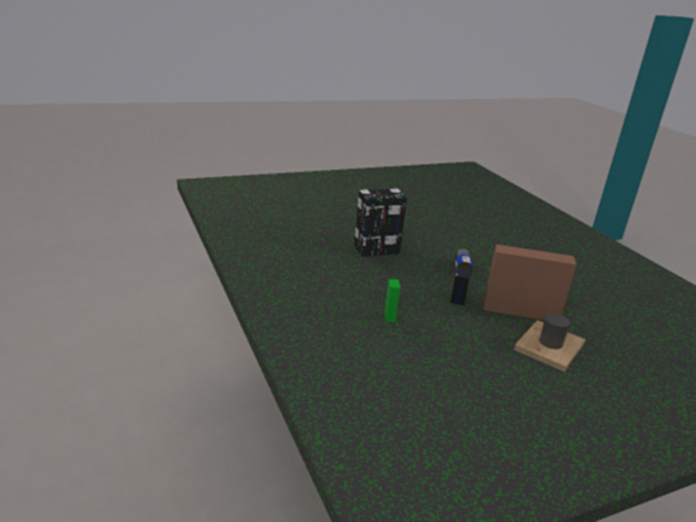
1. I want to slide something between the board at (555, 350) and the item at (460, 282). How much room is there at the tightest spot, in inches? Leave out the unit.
5.1
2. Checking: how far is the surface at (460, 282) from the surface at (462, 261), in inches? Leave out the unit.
4.9
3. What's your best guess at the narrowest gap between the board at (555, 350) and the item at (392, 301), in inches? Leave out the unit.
8.2
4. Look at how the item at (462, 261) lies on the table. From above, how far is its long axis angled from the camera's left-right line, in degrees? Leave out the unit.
84
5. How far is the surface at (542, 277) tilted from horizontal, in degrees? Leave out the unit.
90
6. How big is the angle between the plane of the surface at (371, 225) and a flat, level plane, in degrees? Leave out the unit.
89
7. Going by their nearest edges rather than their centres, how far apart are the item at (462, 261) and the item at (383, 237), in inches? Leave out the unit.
4.7
